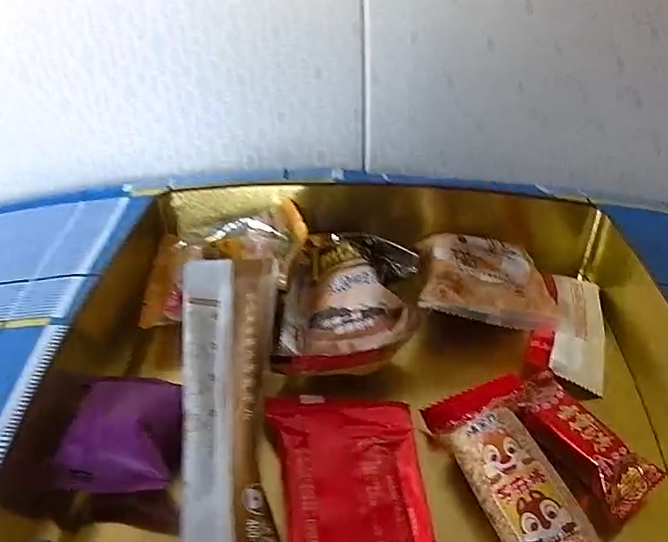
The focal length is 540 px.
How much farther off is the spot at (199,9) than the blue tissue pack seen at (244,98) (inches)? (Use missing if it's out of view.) missing
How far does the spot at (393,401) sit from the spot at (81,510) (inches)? Approximately 5.9 inches
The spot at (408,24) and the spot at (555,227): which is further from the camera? The spot at (408,24)
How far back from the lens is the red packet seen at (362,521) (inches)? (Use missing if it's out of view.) Approximately 7.2 inches
